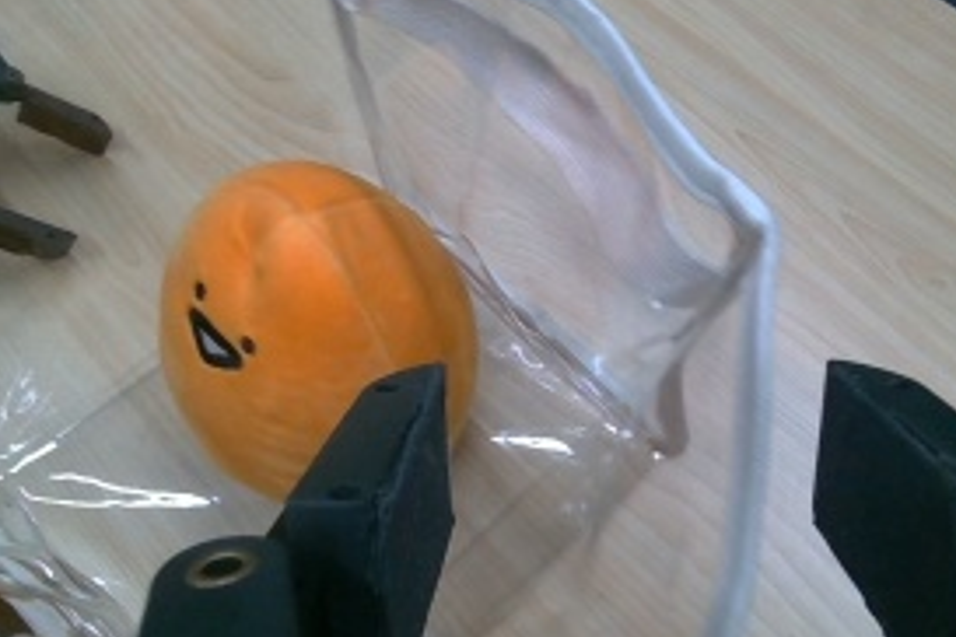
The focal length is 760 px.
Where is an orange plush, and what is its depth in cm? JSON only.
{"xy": [316, 292], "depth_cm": 24.1}
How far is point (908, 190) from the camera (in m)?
0.421
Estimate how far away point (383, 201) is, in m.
0.268
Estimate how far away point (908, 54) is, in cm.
46.4
